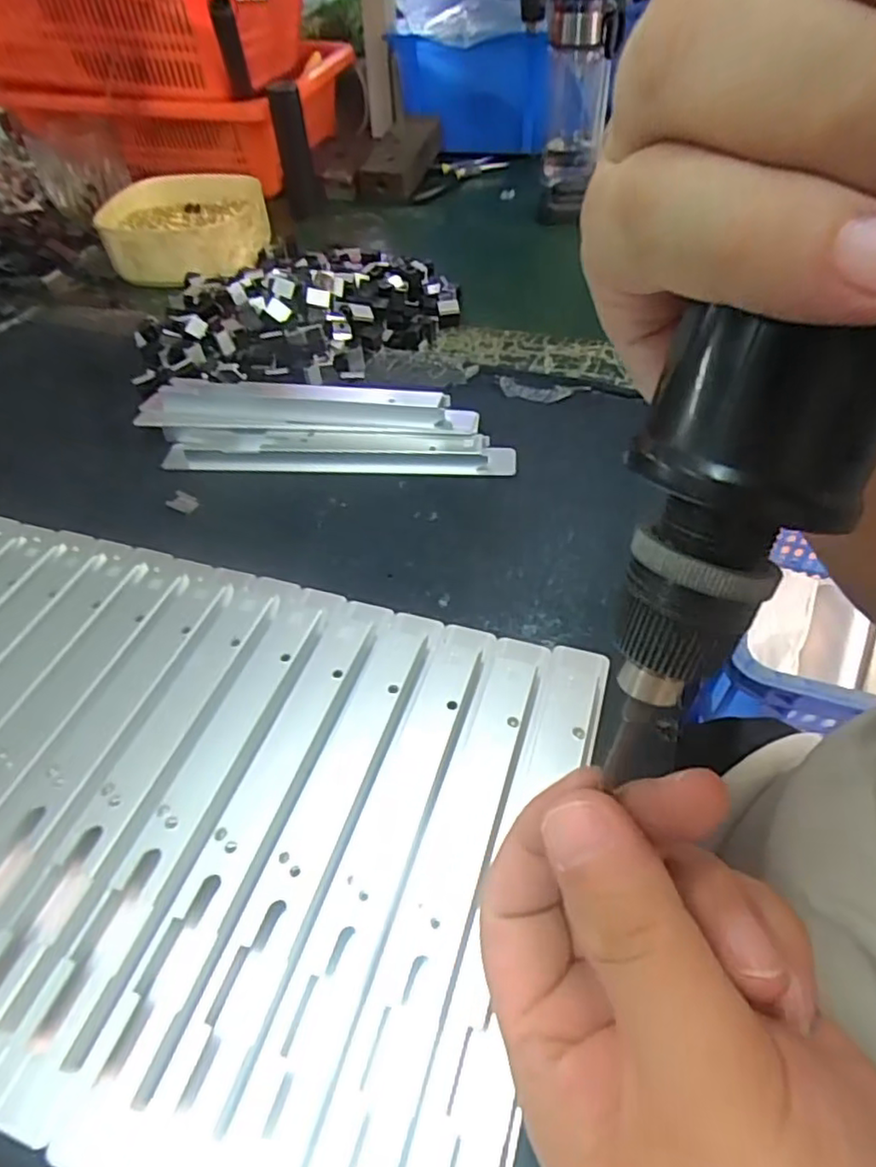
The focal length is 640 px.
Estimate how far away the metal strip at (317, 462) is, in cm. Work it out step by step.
Edge pixels: (162, 460), (516, 462)
Actual size ≈ 21.6 cm
Apparent size = √((516 − 162)² + (462 − 460)²) = 354 px
Depth = focal length × actual size ÷ apparent size = 640 × 21.6 ÷ 354 = 39.1 cm
